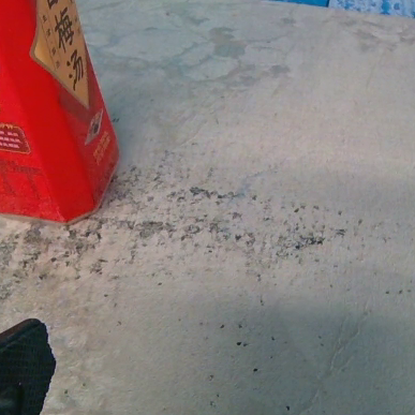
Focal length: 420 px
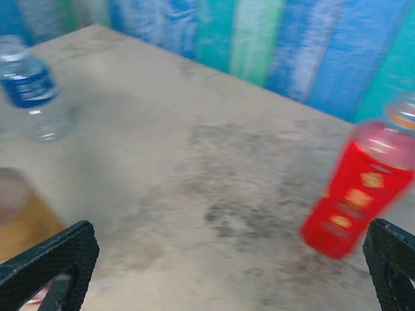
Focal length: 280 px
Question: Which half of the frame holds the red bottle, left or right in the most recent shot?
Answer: right

